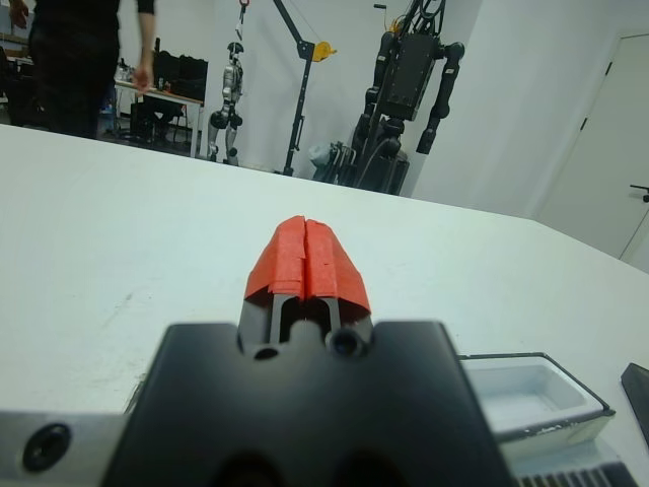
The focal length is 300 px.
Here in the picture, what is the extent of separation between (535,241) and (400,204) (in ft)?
1.043

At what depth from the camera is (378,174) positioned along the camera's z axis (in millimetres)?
3051

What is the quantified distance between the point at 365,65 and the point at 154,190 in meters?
3.974

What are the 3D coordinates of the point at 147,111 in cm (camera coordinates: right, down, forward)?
(-195.2, -178.3, 373.6)

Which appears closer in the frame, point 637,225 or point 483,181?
point 637,225

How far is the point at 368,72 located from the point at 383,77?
1.131 m

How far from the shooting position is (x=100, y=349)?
0.153 meters

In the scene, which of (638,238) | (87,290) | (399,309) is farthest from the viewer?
(638,238)

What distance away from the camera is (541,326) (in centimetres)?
29.2

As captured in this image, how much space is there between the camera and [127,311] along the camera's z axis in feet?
0.600

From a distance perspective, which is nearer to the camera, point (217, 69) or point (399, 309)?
point (399, 309)

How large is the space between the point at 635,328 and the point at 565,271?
188 mm

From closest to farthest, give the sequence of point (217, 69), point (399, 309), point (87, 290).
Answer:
point (87, 290) < point (399, 309) < point (217, 69)

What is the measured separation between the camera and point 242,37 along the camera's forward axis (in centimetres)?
339.8

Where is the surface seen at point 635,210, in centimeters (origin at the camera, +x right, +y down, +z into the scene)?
(297.2, -41.4, 265.9)

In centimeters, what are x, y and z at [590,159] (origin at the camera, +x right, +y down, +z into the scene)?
(301.7, -102.4, 317.0)

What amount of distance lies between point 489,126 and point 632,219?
1568 millimetres

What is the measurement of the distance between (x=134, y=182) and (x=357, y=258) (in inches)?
12.85

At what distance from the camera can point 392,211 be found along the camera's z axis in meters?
0.643

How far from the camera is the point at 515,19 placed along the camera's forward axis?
286.9 centimetres

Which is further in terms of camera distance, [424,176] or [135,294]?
[424,176]

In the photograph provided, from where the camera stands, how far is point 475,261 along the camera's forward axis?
17.49 inches

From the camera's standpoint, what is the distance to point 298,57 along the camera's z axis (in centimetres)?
356.0
